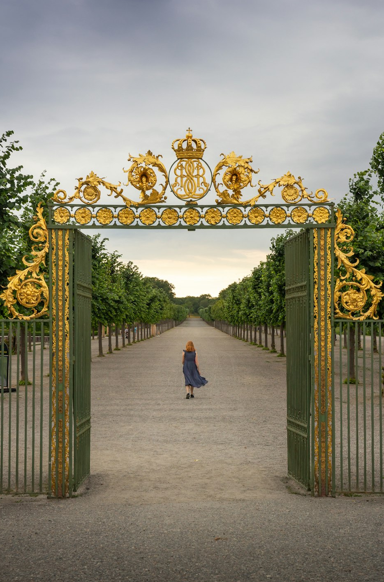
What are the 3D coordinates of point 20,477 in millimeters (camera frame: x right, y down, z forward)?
(-2499, 2724, 9110)

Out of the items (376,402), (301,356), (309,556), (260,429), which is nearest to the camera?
(309,556)

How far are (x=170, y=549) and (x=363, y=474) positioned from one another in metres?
3.81

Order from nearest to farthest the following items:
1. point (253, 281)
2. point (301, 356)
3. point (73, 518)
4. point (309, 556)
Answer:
point (309, 556) < point (73, 518) < point (301, 356) < point (253, 281)

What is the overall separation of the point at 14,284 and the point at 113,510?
10.2 feet

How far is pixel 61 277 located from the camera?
8267 millimetres

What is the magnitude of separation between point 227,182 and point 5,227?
366 inches

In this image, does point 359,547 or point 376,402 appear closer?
point 359,547

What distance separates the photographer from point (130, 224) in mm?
8354

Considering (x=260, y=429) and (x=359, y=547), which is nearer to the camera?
(x=359, y=547)

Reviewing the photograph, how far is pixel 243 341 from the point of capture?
192ft

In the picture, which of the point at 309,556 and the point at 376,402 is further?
the point at 376,402

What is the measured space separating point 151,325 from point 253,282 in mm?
36616

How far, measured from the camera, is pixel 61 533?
660cm

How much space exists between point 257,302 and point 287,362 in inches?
1130

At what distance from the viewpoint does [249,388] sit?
65.3 feet

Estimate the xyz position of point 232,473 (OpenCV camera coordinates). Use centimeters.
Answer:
(60, 269, 922)

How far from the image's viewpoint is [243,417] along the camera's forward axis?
1439 cm

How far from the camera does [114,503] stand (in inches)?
302

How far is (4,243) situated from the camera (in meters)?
14.4

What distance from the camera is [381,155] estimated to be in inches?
674

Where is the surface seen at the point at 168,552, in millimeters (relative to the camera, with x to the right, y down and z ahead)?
(-228, 2530, 6032)

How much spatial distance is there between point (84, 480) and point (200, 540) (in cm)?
296
